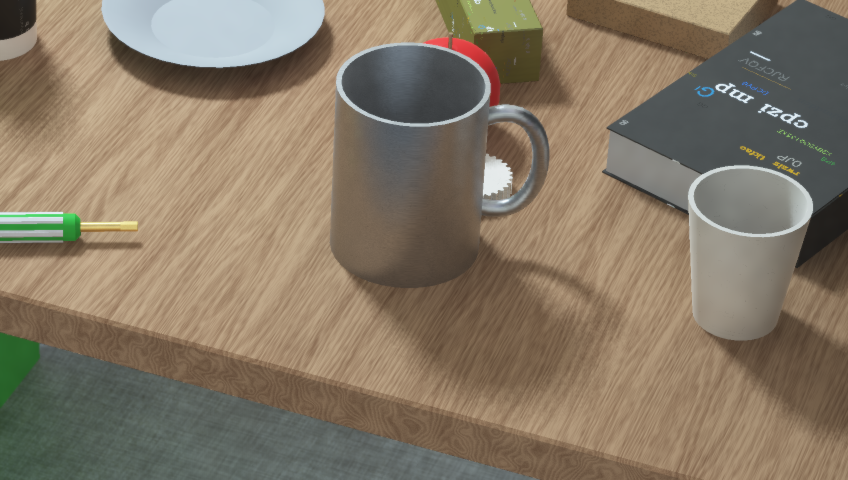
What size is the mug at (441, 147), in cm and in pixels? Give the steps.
True size ≈ 13.4 cm
Opposite edges: (436, 284), (445, 48)
Size in the image = √((445 - 436)² + (284 - 48)²) = 236 px
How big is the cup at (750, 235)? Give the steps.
True size ≈ 9.7 cm
Opposite edges: (750, 166), (750, 339)
Size in the image = 339 - 166 = 173 px
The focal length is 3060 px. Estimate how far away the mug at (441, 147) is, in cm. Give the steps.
Distance from the camera = focal length × true size / size in the image = 3060 × 13.4 / 236 = 173.7 cm
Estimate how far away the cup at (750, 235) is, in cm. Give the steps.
Distance from the camera = focal length × true size / size in the image = 3060 × 9.7 / 173 = 171.6 cm
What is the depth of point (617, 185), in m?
1.831
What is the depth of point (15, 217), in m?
1.745
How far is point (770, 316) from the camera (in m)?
1.708
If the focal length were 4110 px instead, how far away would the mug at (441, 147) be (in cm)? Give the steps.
Distance from the camera = focal length × true size / size in the image = 4110 × 13.4 / 236 = 233.4 cm
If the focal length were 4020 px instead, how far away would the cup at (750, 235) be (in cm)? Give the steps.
Distance from the camera = focal length × true size / size in the image = 4020 × 9.7 / 173 = 225.4 cm
